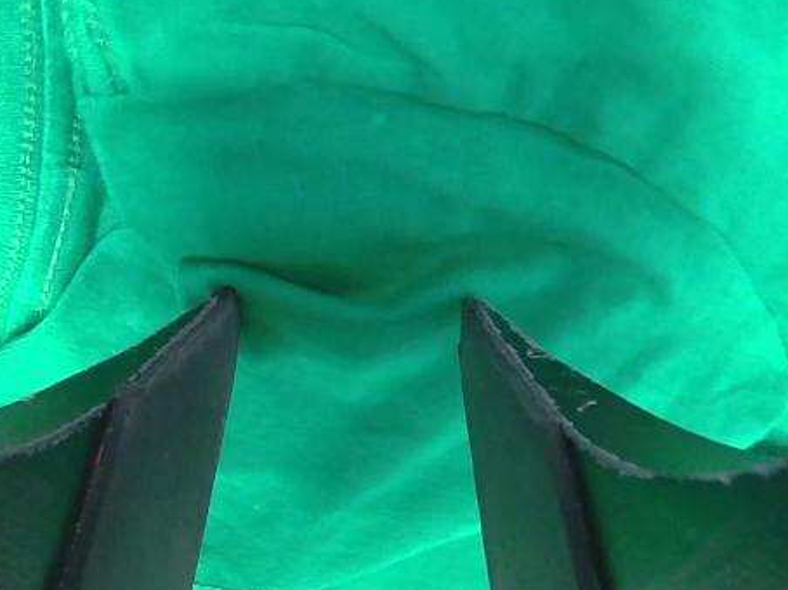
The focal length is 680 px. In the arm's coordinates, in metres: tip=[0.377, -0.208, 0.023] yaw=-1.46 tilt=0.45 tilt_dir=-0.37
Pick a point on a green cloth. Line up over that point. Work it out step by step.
Green cloth: at (363, 68)
Spot straight below the gripper: (347, 310)
Error right in the image ≈ 0.004 m
Error up in the image ≈ 0.053 m
Image right, in the arm's axes = (cos(yaw), sin(yaw)) = (cos(-1.46), sin(-1.46)) = (0.111, -0.994)
Image up, in the arm's axes = (-sin(yaw), cos(yaw)) = (0.994, 0.111)
Move = error right * image right + error up * image up = 0.004 * (0.111, -0.994) + 0.053 * (0.994, 0.111) = (0.053, 0.002) m
Target = tip + move = (0.377, -0.208) + (0.053, 0.002) = (0.430, -0.206) m
Length of the move = sqrt(0.053^2 + 0.002^2) = 0.053 m
Lined up before moving (within 0.02 m)? 0.053 >= 0.02, so no
